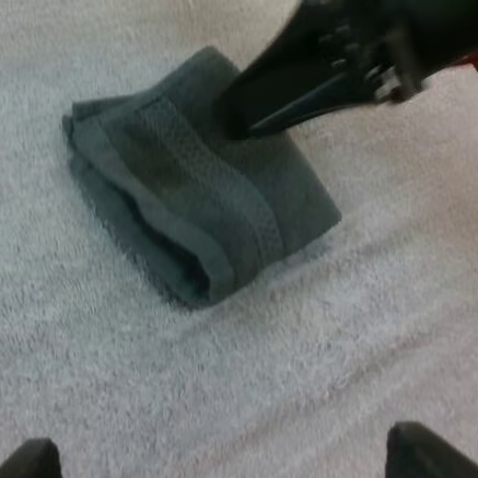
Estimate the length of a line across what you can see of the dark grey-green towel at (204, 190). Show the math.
Physical span ≈ 12.8 cm
Edges: (139, 92), (258, 272)
Span in the image = √((258 − 139)² + (272 − 92)²) = 216 px
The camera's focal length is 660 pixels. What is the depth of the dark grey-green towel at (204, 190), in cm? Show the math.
Depth = focal length × physical span / span in the image = 660 × 12.8 / 216 = 39.1 cm
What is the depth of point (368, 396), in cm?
39.4
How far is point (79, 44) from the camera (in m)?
0.406
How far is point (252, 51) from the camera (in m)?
0.461
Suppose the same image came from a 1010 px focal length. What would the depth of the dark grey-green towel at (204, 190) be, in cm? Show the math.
Depth = focal length × physical span / span in the image = 1010 × 12.8 / 216 = 59.9 cm
